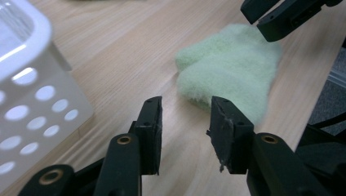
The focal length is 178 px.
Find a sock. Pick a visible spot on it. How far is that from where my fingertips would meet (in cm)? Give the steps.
Where the fingertips would meet: pixel (188, 109), depth ≈ 11.4 cm
Sock: pixel (230, 69), depth ≈ 13.8 cm
Forward = object depth − fingertip depth = 13.8 − 11.4 = 2.4 cm
Right of the fingertips ≈ 3.5 cm
Down from the fingertips ≈ -2.9 cm
Straight-line distance = √(forward² + right² + down²) = √(2.4² + 3.5² + (-2.9)²) = 5.1 cm
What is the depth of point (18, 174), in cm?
11.5
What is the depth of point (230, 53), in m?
0.150
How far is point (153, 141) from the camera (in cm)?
7.1
